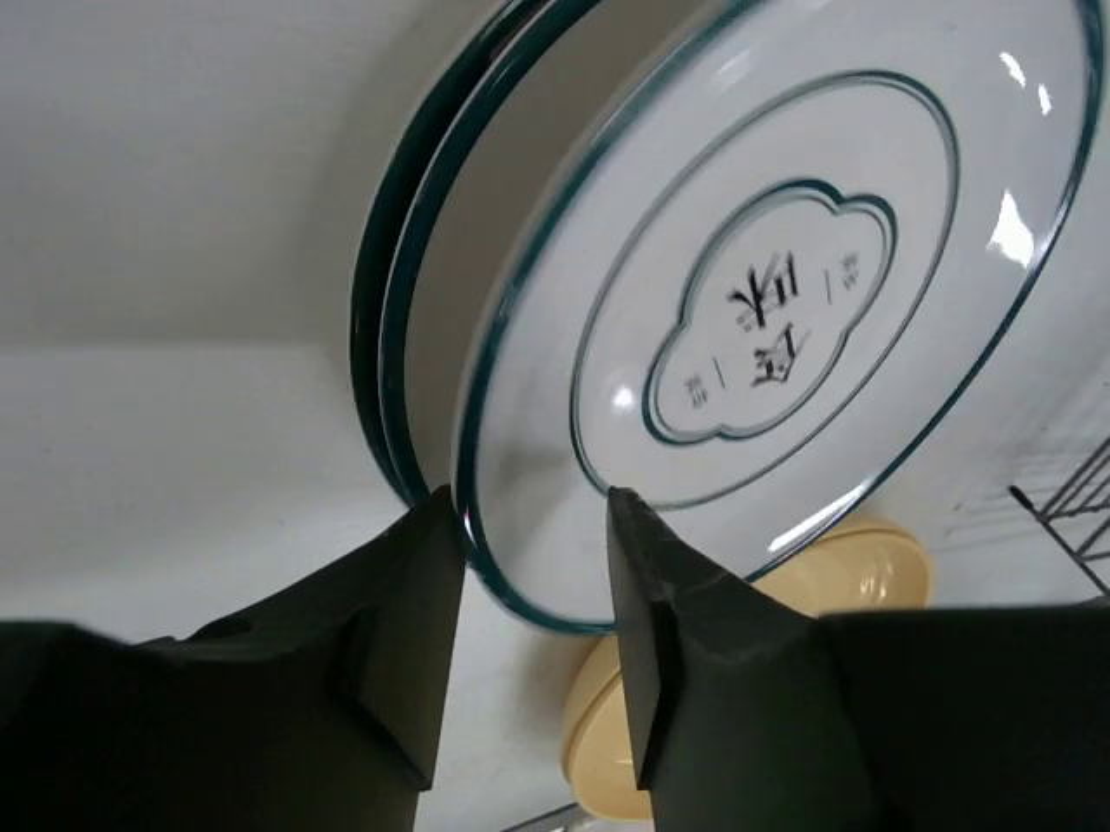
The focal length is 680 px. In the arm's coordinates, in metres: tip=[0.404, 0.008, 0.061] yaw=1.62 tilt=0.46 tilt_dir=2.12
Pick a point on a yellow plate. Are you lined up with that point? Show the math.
Yellow plate: pixel (859, 564)
Where the gripper would land: (523, 481)
Gap right in the picture ≈ 0.181 m
Gap up in the picture ≈ -0.154 m
Picture right, in the arm's axes = (cos(yaw), sin(yaw)) = (cos(1.62), sin(1.62)) = (-0.049, 0.999)
Picture up, in the arm's axes = (-sin(yaw), cos(yaw)) = (-0.999, -0.049)
Move = gap right * picture right + gap up * picture up = 0.181 * (-0.049, 0.999) + (-0.154) * (-0.999, -0.049) = (0.145, 0.188) m
Goal = tip + move = (0.404, 0.008) + (0.145, 0.188) = (0.549, 0.196) m
Distance to move = sqrt(0.145^2 + 0.188^2) = 0.237 m
Lined up (within 0.02 m)? 0.237 >= 0.02, so no
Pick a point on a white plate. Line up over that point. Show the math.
White plate: pixel (781, 295)
Where the gripper would land: (523, 481)
Gap right in the picture ≈ 0.078 m
Gap up in the picture ≈ 0.022 m
Picture right, in the arm's axes = (cos(yaw), sin(yaw)) = (cos(1.62), sin(1.62)) = (-0.049, 0.999)
Picture up, in the arm's axes = (-sin(yaw), cos(yaw)) = (-0.999, -0.049)
Move = gap right * picture right + gap up * picture up = 0.078 * (-0.049, 0.999) + 0.022 * (-0.999, -0.049) = (-0.026, 0.077) m
Goal = tip + move = (0.404, 0.008) + (-0.026, 0.077) = (0.378, 0.085) m
Distance to move = sqrt((-0.026)^2 + 0.077^2) = 0.081 m
Lined up before moving (within 0.02 m)? 0.081 >= 0.02, so no
